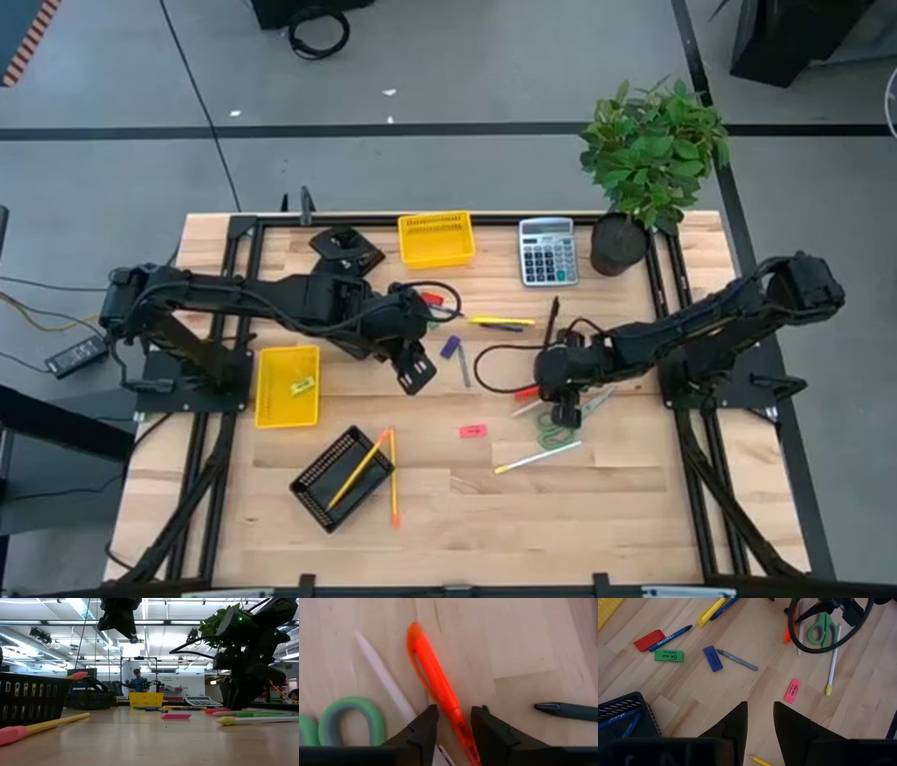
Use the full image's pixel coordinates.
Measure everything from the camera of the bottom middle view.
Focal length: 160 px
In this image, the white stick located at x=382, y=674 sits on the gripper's left.
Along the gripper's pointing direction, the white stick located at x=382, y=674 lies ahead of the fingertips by 1 cm.
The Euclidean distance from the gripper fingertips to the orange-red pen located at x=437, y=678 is 3 cm.
